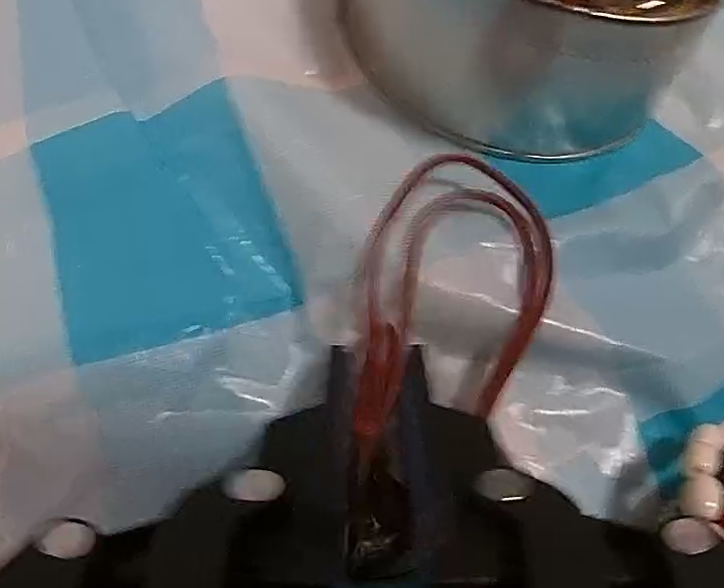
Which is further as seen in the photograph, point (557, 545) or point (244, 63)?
point (244, 63)

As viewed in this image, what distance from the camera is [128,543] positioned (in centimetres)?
7.5

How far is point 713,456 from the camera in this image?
0.110m

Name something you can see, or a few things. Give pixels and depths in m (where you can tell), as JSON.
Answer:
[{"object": "round tin", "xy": [529, 3], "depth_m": 0.102}, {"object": "red cord bracelet", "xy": [459, 251]}]

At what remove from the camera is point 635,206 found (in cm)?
13.7

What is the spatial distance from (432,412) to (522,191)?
63 mm

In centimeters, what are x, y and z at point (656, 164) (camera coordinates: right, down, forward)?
(7.6, -3.2, 14.2)

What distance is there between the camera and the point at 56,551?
6.7 cm

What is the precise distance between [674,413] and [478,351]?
0.049 m

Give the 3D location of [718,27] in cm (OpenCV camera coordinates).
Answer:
(11.8, -8.4, 16.1)

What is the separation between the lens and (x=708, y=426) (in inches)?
4.64

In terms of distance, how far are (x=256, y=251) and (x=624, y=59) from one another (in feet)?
0.291

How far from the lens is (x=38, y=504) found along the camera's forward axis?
0.104 m

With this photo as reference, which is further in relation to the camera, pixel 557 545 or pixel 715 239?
pixel 715 239

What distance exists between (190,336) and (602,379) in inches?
3.52

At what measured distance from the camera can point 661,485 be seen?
11.9 centimetres

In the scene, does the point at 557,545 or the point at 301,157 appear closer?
the point at 557,545

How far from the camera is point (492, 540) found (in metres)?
0.075
